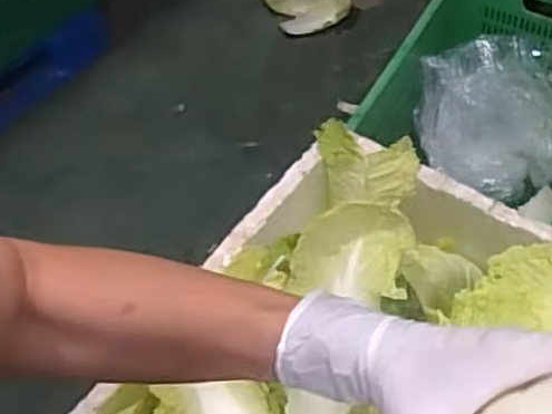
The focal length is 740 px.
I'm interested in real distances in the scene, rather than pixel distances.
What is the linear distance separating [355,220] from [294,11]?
118.7 cm

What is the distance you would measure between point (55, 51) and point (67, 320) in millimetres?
1484

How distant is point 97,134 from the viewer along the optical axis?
175.3 cm

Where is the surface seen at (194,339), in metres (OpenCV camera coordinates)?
(-0.040, 0.067, 0.402)

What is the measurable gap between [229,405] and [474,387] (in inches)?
19.62

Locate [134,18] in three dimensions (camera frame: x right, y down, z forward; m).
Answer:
(-0.340, -0.463, 1.839)

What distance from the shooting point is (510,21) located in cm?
145.5

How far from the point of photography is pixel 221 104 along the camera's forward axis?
5.905 feet

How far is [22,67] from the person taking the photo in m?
1.747

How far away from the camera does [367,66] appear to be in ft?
5.860

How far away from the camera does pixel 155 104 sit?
1789mm

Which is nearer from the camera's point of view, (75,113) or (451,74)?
(451,74)

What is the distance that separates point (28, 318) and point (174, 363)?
77mm

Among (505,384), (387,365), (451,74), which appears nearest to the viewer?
(505,384)

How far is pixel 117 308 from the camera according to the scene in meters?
0.403

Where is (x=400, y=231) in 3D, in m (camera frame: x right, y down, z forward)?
(0.136, 0.026, 0.797)

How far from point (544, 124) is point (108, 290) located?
113.5cm

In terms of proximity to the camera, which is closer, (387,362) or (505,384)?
(505,384)

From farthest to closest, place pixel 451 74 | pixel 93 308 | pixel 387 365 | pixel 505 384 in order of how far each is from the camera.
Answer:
pixel 451 74
pixel 93 308
pixel 387 365
pixel 505 384

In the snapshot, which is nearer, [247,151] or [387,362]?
[387,362]

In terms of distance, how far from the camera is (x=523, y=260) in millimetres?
645

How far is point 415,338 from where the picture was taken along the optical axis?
0.365 meters

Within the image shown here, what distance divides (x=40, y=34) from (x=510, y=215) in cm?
121.1
